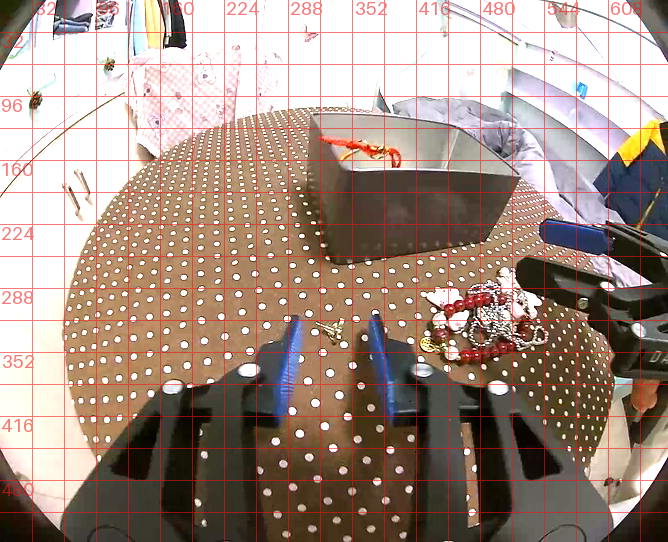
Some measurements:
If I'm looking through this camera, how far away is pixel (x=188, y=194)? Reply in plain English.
20.1 cm.

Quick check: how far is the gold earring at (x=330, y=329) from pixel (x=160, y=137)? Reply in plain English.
It's about 106.8 cm.

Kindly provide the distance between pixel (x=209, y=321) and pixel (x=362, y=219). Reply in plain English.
Roughly 10.1 cm.

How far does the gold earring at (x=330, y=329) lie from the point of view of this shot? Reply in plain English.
13.2 cm.

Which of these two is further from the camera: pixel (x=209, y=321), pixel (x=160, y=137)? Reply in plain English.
I think pixel (x=160, y=137).

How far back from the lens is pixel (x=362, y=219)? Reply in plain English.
Close to 14.0 cm.

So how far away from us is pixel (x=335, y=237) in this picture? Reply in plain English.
Looks like 15.2 cm.

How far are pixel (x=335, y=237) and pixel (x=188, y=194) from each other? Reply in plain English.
~14.8 cm

